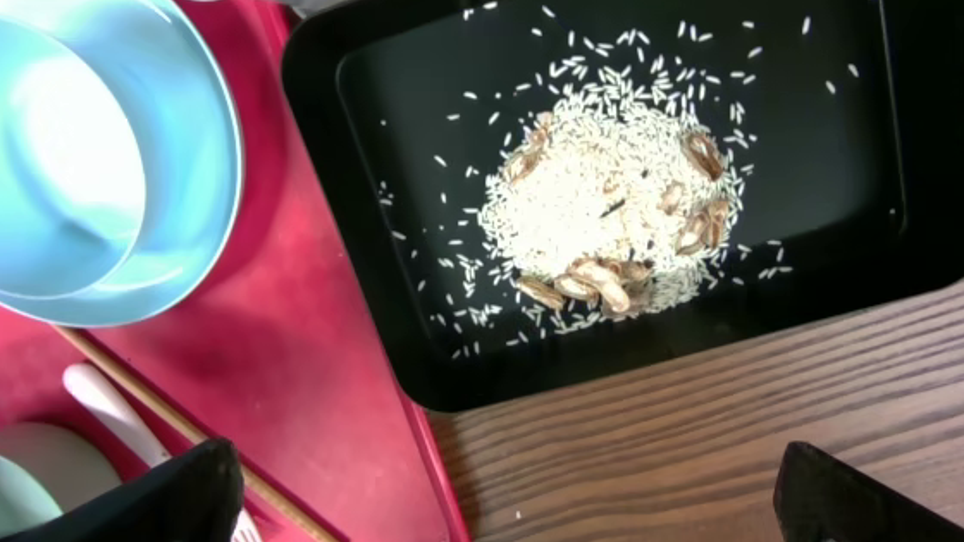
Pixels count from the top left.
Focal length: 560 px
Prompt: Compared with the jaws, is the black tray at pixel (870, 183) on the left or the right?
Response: I'd say right.

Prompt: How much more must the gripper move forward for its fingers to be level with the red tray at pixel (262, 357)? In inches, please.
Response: Roughly 7.3in.

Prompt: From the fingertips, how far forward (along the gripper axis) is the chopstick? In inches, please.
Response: It's 7.2in.

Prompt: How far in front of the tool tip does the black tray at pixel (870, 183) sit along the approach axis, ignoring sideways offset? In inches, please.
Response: Roughly 7.4in ahead of the tips.

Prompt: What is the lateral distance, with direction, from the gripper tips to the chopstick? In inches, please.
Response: It's 9.0in left.

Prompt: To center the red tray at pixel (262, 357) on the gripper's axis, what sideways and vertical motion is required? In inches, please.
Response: The gripper should go 5.4in left and 4.1in down.

